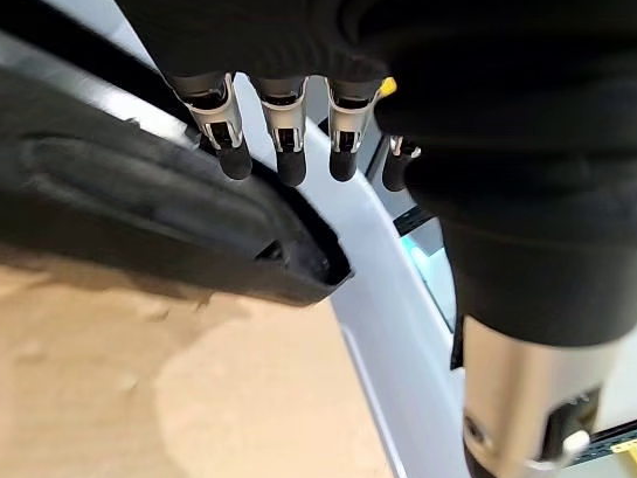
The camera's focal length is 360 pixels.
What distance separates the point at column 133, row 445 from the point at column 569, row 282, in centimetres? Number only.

16.9

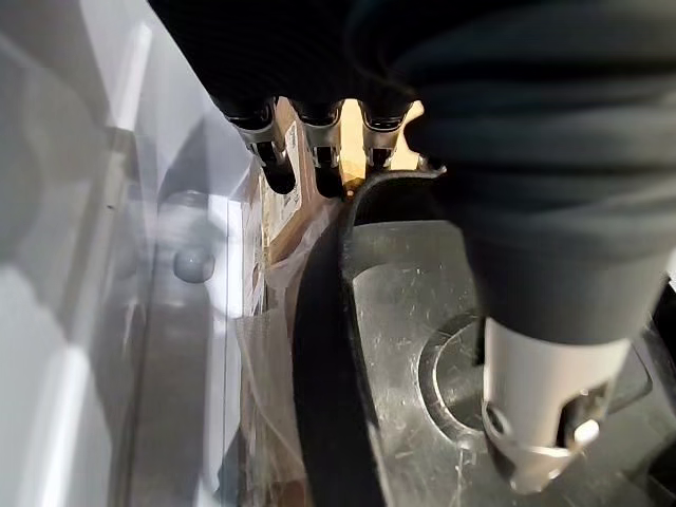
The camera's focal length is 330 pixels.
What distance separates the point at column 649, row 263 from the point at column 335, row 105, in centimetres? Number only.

11.8

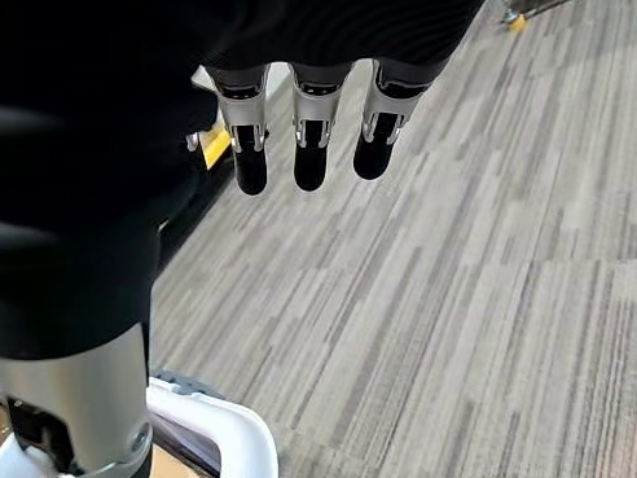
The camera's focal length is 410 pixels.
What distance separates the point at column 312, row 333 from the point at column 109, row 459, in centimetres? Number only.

95.3

